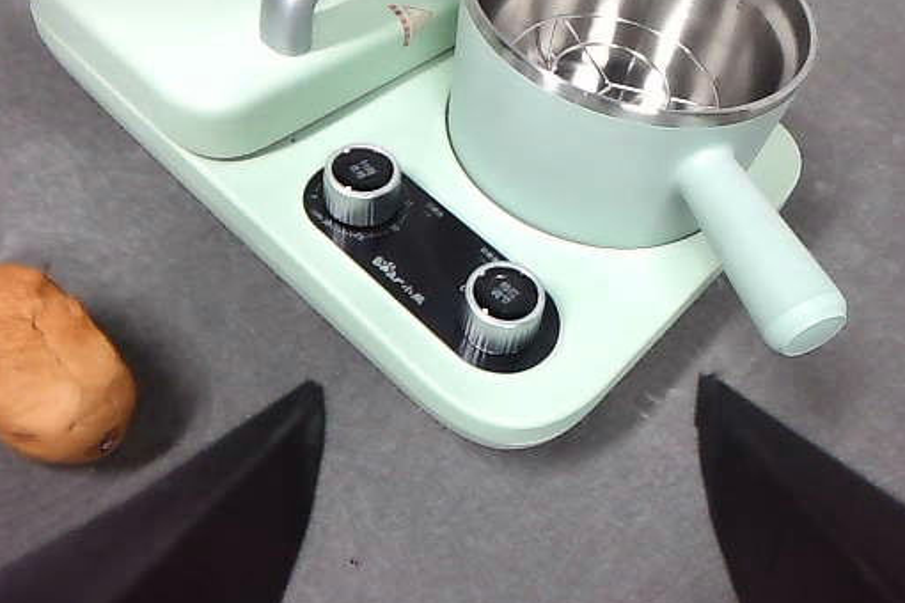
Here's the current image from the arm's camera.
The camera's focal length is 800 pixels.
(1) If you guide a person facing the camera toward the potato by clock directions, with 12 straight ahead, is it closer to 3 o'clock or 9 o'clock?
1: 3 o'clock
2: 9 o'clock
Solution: 1
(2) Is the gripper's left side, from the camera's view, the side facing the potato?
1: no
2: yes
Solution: 2
